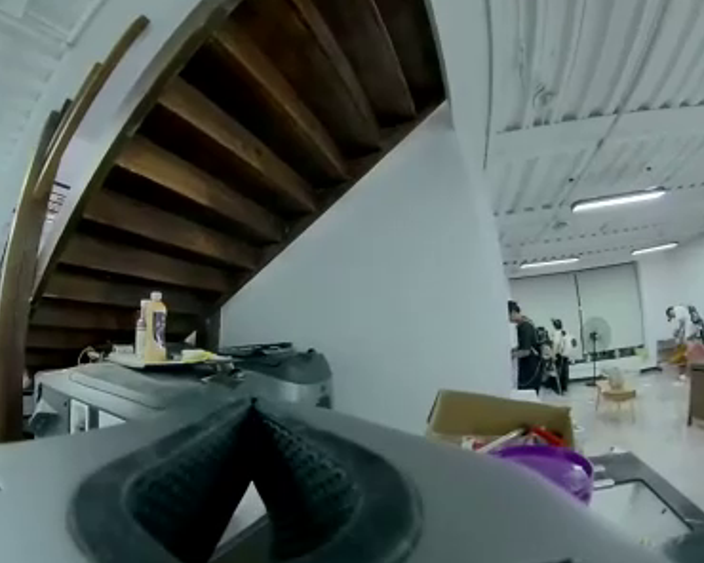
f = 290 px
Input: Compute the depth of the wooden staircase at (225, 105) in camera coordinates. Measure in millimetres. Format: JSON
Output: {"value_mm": 966}
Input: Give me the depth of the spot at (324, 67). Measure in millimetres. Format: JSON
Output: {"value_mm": 1033}
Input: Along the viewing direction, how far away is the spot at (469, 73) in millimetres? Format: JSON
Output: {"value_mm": 1302}
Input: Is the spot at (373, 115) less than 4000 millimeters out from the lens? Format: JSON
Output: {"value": true}
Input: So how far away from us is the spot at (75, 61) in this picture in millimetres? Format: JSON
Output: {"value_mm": 689}
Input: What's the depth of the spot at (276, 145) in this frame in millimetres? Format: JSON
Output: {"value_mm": 1296}
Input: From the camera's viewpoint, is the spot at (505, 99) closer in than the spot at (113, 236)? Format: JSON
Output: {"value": false}
